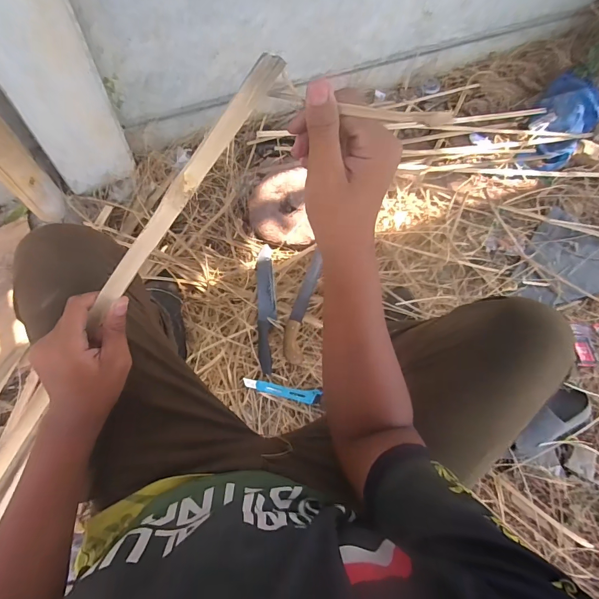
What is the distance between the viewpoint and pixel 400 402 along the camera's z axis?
391mm

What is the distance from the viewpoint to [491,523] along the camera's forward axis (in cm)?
26.3

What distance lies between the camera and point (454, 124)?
115.5cm

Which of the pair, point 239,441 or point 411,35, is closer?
point 239,441

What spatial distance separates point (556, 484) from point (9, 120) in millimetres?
1356

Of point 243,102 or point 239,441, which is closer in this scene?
point 243,102

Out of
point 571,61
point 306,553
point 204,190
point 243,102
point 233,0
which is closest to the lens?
point 306,553

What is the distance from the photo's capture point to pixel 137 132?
38.39 inches

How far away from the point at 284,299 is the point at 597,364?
28.90 inches

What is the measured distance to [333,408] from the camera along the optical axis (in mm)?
401

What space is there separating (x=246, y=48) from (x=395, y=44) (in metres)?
0.428

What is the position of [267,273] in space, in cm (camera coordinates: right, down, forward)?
(-8.0, -6.2, 88.2)

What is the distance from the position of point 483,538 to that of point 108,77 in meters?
1.020

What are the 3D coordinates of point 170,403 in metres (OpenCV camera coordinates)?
(-0.144, 0.115, 0.403)

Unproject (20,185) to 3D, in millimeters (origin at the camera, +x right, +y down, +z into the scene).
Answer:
(-641, -261, 812)

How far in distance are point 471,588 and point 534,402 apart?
27.5cm

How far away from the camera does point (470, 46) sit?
3.890 ft

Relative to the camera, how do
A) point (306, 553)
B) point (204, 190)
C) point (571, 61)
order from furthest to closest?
point (571, 61)
point (204, 190)
point (306, 553)

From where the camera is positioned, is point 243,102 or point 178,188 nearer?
point 243,102

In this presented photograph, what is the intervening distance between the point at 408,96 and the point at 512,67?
36.2 centimetres

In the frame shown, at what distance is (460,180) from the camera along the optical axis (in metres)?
1.107

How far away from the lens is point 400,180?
3.479 ft

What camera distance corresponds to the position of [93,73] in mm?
736
